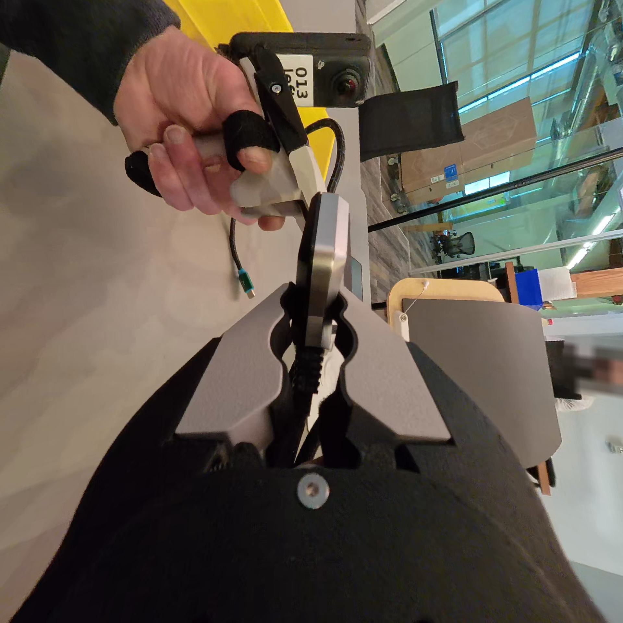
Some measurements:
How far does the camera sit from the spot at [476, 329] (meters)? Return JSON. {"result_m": 0.470}
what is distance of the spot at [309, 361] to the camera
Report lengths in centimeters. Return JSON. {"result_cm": 12.1}
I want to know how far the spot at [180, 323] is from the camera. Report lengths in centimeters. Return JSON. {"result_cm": 30.1}
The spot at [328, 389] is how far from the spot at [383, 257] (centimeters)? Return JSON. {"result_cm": 294.8}
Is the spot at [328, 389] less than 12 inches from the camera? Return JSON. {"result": false}
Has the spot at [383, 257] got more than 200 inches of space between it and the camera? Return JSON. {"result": false}
